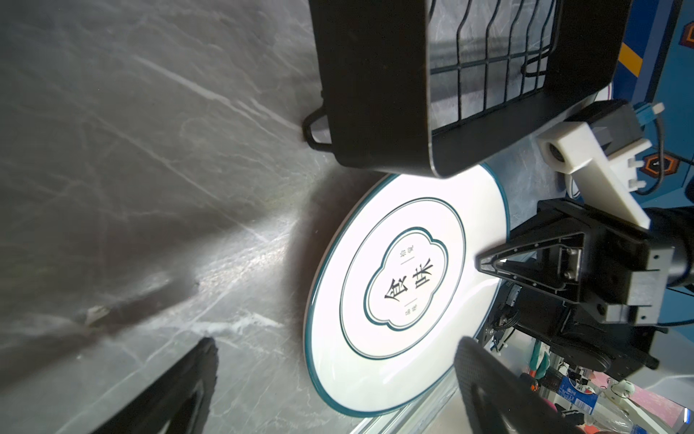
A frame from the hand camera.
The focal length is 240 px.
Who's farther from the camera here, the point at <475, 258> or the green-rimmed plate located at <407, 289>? the point at <475, 258>
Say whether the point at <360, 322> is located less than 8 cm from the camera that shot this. no
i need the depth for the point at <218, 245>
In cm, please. approximately 11.6 cm
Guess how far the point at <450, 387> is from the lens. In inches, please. approximately 13.7 in
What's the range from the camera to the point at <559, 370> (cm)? approximately 76.3 cm
